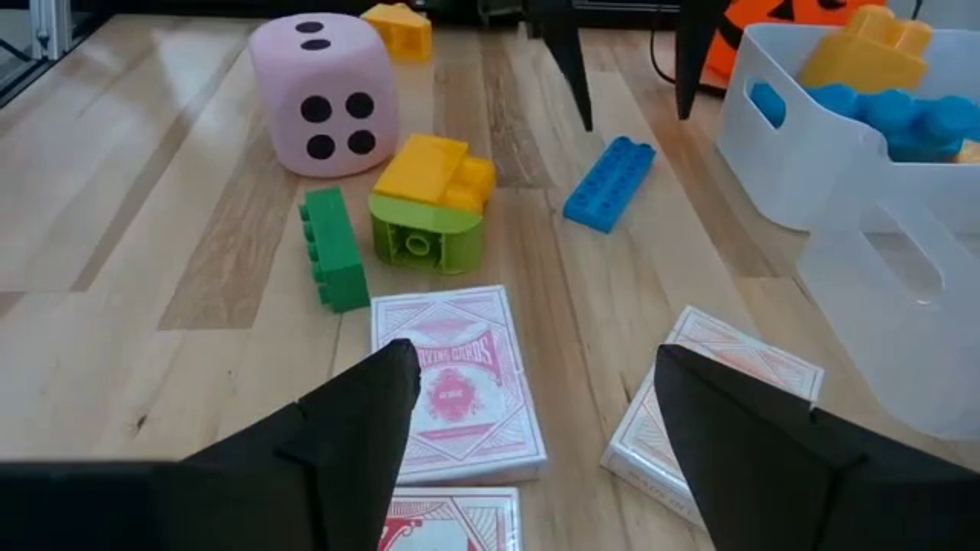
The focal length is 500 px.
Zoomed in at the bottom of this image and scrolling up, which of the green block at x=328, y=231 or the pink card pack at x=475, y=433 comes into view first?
The pink card pack.
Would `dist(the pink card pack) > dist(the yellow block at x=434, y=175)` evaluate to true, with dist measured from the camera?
No.
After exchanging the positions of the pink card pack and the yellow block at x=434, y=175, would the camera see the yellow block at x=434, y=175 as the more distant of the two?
No.
